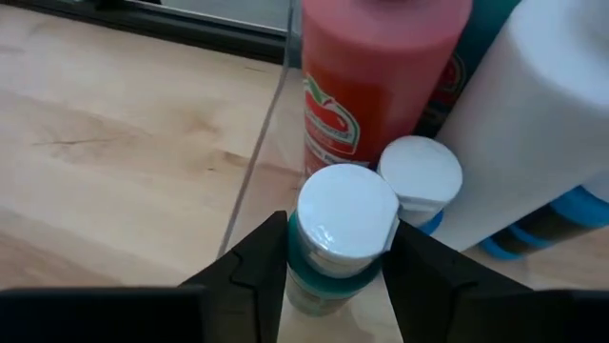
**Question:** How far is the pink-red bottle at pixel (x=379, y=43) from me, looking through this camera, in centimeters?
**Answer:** 8.1 cm

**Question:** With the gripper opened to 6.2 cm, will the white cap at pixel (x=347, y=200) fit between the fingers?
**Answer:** Yes

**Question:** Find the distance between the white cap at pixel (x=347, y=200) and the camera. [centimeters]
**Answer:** 8.6 cm

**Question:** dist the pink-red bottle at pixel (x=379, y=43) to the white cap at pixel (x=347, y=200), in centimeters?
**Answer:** 4.3 cm

